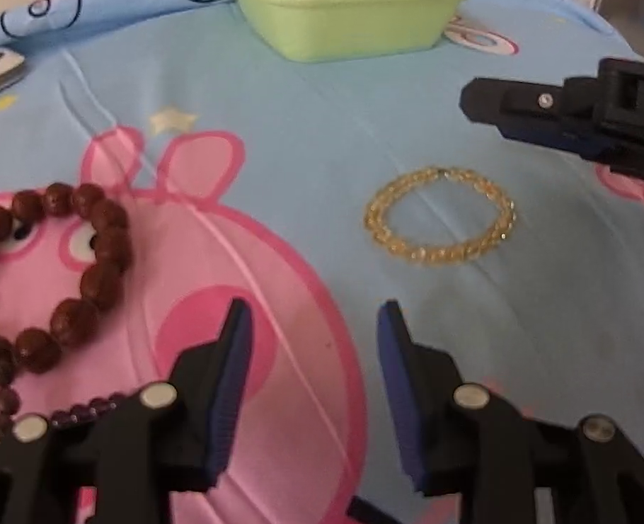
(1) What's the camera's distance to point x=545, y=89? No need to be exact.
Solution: 131 millimeters
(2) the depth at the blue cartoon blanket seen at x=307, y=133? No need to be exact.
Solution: 226 millimeters
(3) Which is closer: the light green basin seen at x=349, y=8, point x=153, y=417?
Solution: Point x=153, y=417
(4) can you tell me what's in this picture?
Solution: black gripper jaws reach over a cartoon-print cloth with some beaded jewelry and part of a green container on it.
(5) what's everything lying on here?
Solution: it's all on a light blue cloth with a pink cartoon character printed on it.
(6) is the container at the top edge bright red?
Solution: no, it's light green
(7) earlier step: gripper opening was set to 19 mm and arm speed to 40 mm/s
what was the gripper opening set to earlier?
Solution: the gripper opening was set to 19 mm.
